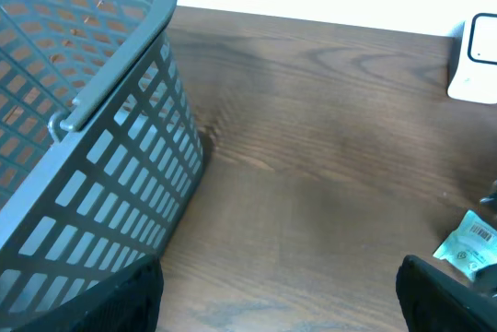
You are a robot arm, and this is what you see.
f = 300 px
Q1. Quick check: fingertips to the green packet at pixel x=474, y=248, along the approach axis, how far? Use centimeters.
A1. I'd say 20 centimeters.

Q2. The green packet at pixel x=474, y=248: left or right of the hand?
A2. Going by the photo, right.

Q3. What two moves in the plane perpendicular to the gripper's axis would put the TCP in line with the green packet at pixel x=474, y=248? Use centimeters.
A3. The gripper should go 23 centimeters to the right and 17 centimeters down.

